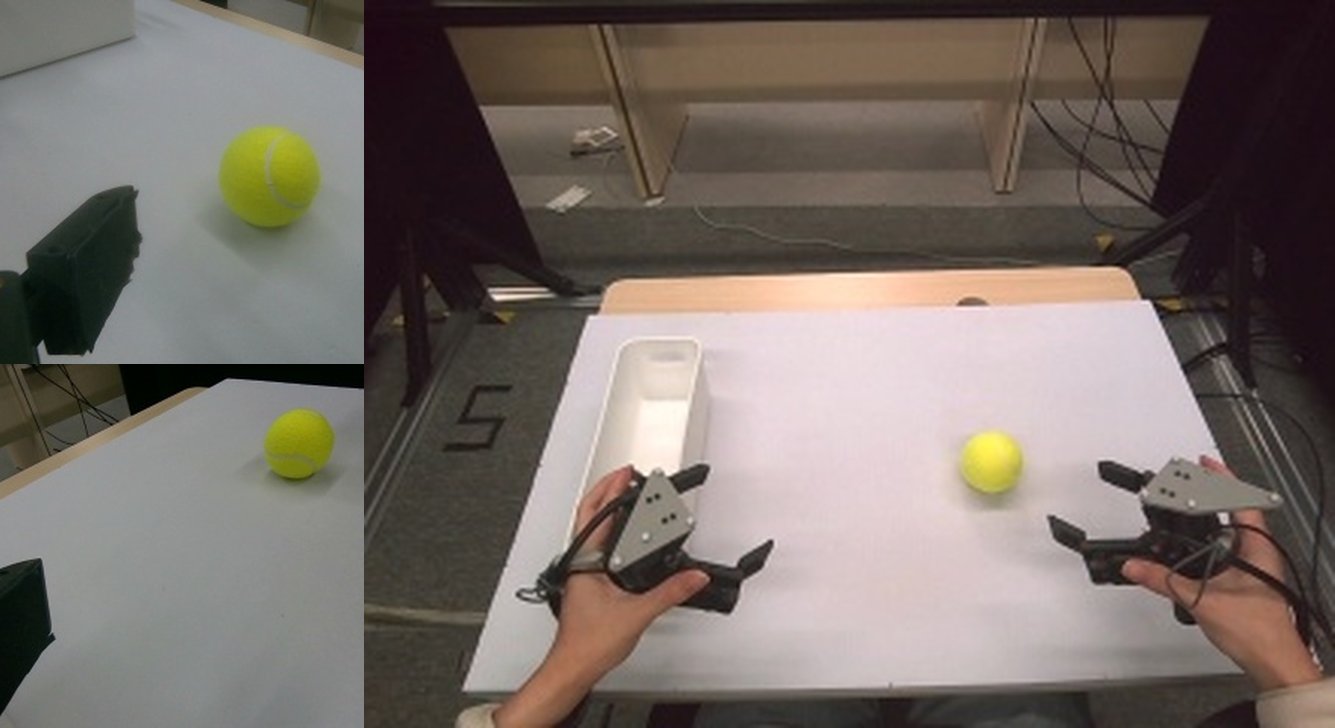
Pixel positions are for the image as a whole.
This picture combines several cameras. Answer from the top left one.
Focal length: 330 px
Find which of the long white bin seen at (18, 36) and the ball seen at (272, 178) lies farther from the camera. The long white bin is further.
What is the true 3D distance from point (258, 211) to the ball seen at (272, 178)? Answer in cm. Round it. Looks like 2 centimetres.
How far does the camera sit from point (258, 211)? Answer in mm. Maybe 198 millimetres.
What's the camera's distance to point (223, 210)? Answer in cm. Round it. Estimated at 25 centimetres.
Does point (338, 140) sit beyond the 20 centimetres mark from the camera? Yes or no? yes
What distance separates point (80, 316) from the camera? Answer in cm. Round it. That's 7 centimetres.
